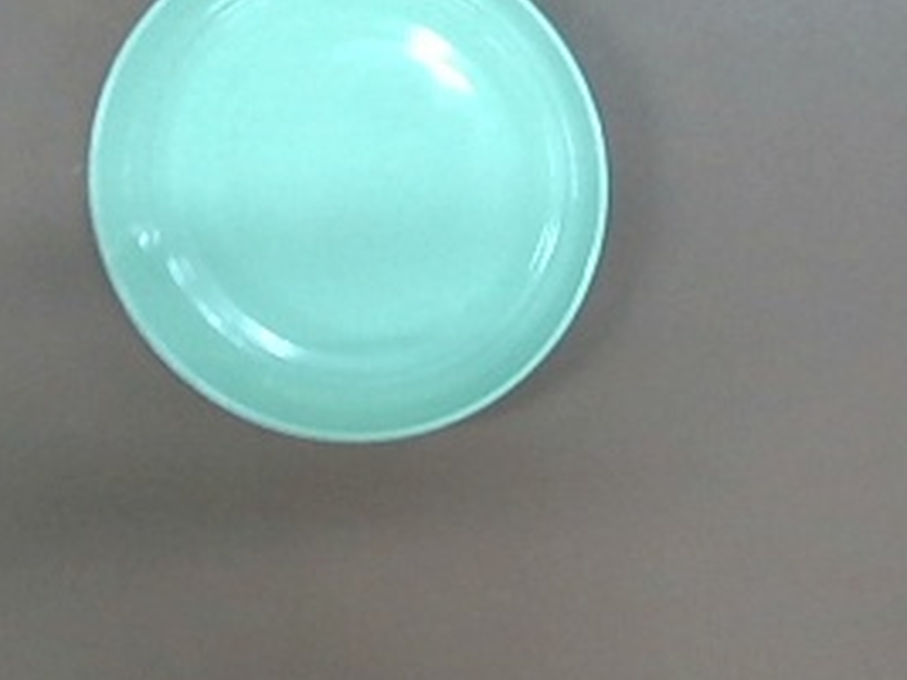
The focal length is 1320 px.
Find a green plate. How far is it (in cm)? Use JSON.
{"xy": [348, 168], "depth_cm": 52.2}
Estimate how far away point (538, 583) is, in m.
0.562
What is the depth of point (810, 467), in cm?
54.8
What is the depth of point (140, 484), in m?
0.557
